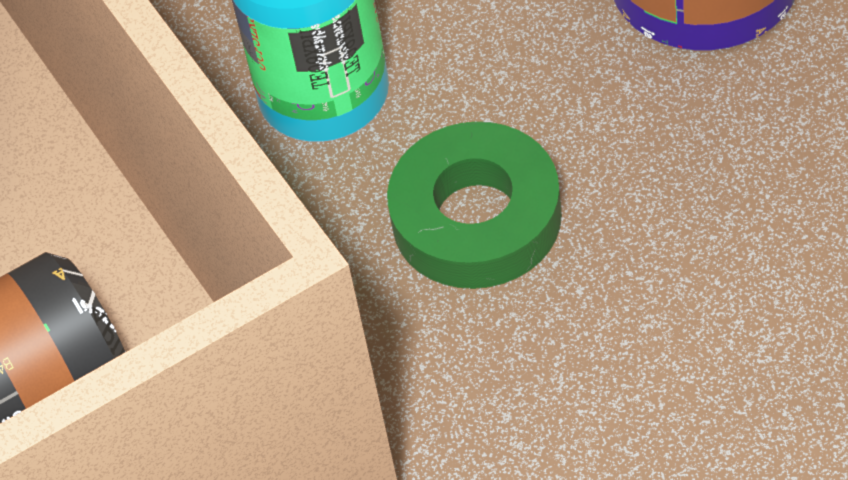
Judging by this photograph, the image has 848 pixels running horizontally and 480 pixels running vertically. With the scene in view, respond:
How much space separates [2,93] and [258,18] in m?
0.147

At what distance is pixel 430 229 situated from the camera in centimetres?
107.5

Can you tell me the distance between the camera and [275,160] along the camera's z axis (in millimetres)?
1126

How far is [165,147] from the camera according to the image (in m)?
1.001

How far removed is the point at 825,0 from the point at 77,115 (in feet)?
1.051

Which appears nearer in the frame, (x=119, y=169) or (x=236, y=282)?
(x=236, y=282)

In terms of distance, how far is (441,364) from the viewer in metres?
1.062

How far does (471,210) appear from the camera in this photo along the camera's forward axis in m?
1.102

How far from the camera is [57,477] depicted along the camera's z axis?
88.0 centimetres

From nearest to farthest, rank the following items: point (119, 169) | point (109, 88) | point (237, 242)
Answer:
1. point (237, 242)
2. point (109, 88)
3. point (119, 169)

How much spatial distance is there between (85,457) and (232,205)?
11.1 centimetres

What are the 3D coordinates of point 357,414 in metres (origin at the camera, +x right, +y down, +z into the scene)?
(-0.023, 0.062, 0.956)

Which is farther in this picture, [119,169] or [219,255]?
[119,169]

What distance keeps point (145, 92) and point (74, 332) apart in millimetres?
101

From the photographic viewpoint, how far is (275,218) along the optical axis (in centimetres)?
90.0

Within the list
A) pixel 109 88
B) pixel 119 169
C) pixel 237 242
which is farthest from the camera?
pixel 119 169

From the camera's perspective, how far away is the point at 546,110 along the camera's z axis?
1.127 meters

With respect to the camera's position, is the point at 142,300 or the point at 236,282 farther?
the point at 142,300

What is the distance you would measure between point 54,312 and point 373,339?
0.131m

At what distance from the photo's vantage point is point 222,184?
937mm

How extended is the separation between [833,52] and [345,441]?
0.298m

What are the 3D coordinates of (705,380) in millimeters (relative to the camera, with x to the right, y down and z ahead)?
(109, 54, 1045)

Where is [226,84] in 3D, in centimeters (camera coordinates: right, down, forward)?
(-8.4, -6.6, 115.2)
